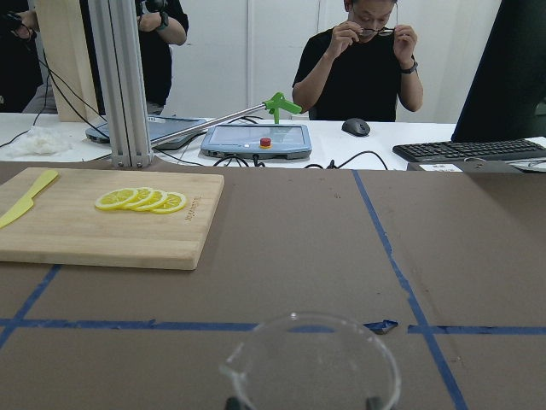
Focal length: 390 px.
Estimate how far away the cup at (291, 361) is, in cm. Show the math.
Actual size ≈ 14.8 cm
Opposite edges: (226, 361), (394, 361)
Apparent size = 394 − 226 = 168 px
Distance from the camera = focal length × actual size ÷ apparent size = 390 × 14.8 ÷ 168 = 34.4 cm
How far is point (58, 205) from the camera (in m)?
0.543
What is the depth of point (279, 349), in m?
0.357
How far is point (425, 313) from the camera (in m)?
0.403
